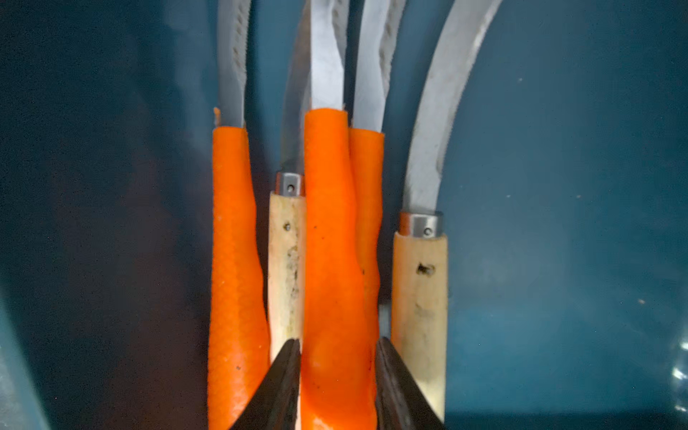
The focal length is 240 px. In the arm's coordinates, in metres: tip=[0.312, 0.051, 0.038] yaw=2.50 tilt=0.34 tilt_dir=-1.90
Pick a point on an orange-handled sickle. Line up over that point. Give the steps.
Orange-handled sickle: at (327, 223)
Going straight down, the gripper lands at: (339, 352)
Error right in the picture ≈ -0.003 m
Error up in the picture ≈ 0.049 m
Picture right, in the arm's axes = (cos(yaw), sin(yaw)) = (cos(2.50), sin(2.50)) = (-0.801, 0.598)
Picture up, in the arm's axes = (-sin(yaw), cos(yaw)) = (-0.598, -0.801)
Move = error right × picture right + error up × picture up = -0.003 × (-0.801, 0.598) + 0.049 × (-0.598, -0.801) = (-0.027, -0.041) m
New position = tip + move = (0.312, 0.051) + (-0.027, -0.041) = (0.285, 0.010) m
Length of the move = √((-0.027)² + (-0.041)²) = 0.049 m
Lined up already (within 0.02 m)? 0.049 ≥ 0.02, so no
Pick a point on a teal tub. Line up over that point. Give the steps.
Teal tub: at (558, 186)
Going straight down, the gripper lands at: (339, 352)
Error right in the picture ≈ 0.088 m
Error up in the picture ≈ 0.061 m
Picture right, in the arm's axes = (cos(yaw), sin(yaw)) = (cos(2.50), sin(2.50)) = (-0.801, 0.598)
Picture up, in the arm's axes = (-sin(yaw), cos(yaw)) = (-0.598, -0.801)
Move = error right × picture right + error up × picture up = 0.088 × (-0.801, 0.598) + 0.061 × (-0.598, -0.801) = (-0.107, 0.004) m
New position = tip + move = (0.312, 0.051) + (-0.107, 0.004) = (0.205, 0.055) m
Length of the move = √((-0.107)² + 0.004²) = 0.107 m
Lined up already (within 0.02 m)? 0.107 ≥ 0.02, so no
